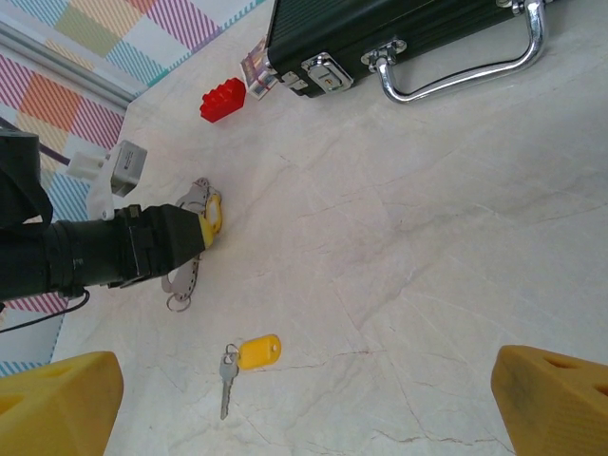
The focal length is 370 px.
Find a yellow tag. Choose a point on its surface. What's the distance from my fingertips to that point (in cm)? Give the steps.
Where the fingertips would meet: pixel (305, 370), depth ≈ 9.3 cm
Yellow tag: pixel (260, 351), depth ≈ 30.1 cm
Ahead = object depth − fingertip depth = 30.1 − 9.3 = 20.8 cm
Right of the fingertips ≈ -3.3 cm
Down from the fingertips ≈ 6.4 cm
Straight-line distance = √(ahead² + right² + down²) = √(20.8² + (-3.3)² + 6.4²) = 22.0 cm
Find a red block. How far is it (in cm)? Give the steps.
Pixel: (224, 100)
Edges: (215, 88), (230, 113)
Size in pixels = √((230 − 215)² + (113 − 88)²) = 29 px
Actual size ≈ 3.5 cm
Depth = focal length × actual size ÷ size in pixels = 370 × 3.5 ÷ 29 = 44.7 cm
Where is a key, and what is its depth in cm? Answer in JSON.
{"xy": [229, 368], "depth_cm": 32.4}
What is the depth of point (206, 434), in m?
0.319
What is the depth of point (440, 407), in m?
0.201
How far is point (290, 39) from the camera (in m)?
0.291
